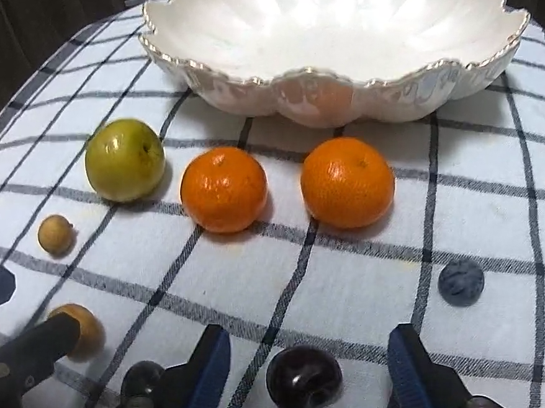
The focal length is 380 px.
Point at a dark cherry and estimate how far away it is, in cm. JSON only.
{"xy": [303, 381], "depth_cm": 13.3}
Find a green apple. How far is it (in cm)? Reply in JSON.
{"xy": [125, 167], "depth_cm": 18.6}
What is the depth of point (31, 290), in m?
0.178
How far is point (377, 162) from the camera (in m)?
0.180
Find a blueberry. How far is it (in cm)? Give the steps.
Position in the image: (460, 282)
Edges: (460, 258), (460, 307)
Size in the image = 307 - 258 = 49 px
Physical size ≈ 2.2 cm
Distance from the camera = focal length * physical size / size in the image = 380 * 2.2 / 49 = 17.1 cm
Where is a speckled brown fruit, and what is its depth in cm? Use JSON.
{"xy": [80, 329], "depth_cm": 13.8}
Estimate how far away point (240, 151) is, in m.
0.187
